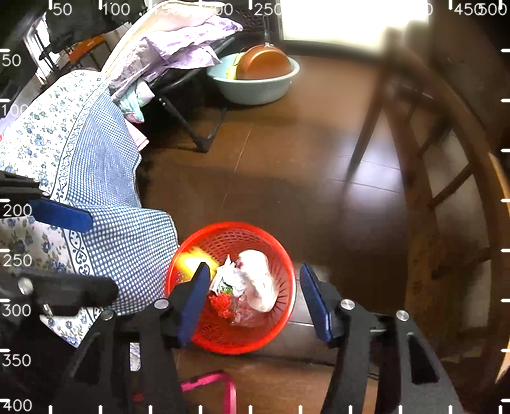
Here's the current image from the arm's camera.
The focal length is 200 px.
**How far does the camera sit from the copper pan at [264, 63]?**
0.573 metres or so.

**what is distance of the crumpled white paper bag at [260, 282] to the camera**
Depth: 0.345 metres.

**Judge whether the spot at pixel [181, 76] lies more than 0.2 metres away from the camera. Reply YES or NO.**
YES

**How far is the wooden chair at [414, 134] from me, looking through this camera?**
0.195 metres.

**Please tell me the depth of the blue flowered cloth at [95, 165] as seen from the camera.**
It's roughly 0.282 metres from the lens.

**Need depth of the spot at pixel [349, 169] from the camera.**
Somewhere near 0.549 metres.

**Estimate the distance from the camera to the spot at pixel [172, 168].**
0.642 metres or so.

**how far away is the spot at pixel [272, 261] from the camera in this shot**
It's roughly 0.345 metres from the lens.

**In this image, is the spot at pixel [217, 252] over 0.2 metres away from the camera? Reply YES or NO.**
YES

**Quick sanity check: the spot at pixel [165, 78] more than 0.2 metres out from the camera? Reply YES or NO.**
YES

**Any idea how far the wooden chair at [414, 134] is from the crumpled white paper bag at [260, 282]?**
Close to 0.359 metres.

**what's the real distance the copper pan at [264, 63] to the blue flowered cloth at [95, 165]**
About 0.658 metres.

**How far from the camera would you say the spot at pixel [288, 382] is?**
Somewhere near 0.333 metres.

